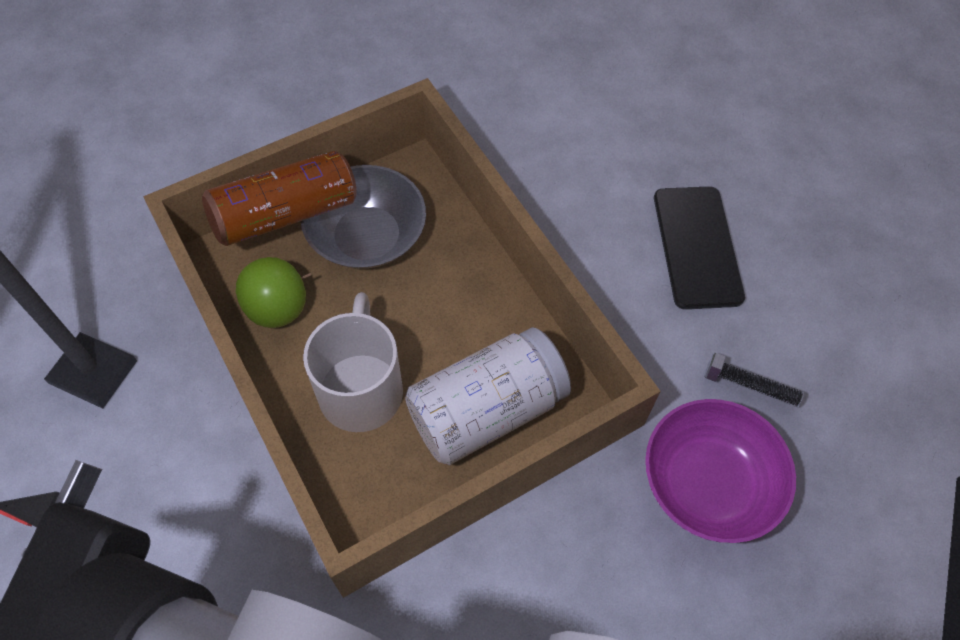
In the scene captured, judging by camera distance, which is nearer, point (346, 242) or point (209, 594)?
point (209, 594)

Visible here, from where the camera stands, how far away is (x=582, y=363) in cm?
80.4

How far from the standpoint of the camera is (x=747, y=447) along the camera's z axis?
29.82 inches

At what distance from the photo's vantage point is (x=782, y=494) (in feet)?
2.371

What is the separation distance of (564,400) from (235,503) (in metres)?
0.301

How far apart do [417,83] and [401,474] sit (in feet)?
1.286

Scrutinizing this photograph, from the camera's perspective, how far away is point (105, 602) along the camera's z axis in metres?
0.376

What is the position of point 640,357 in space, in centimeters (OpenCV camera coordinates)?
(15.1, 3.5, 81.1)

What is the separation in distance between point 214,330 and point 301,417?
110 mm

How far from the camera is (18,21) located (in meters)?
1.011

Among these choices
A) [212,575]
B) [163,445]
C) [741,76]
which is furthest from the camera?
[741,76]

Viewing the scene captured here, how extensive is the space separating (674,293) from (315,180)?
14.07 inches

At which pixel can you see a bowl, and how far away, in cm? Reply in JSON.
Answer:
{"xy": [370, 221], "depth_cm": 87.2}

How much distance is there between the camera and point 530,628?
2.273 feet

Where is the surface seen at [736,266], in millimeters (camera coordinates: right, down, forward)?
(253, -53, 851)

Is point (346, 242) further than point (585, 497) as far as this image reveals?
Yes

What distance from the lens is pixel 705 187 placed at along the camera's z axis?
0.897 m

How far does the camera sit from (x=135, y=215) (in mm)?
881
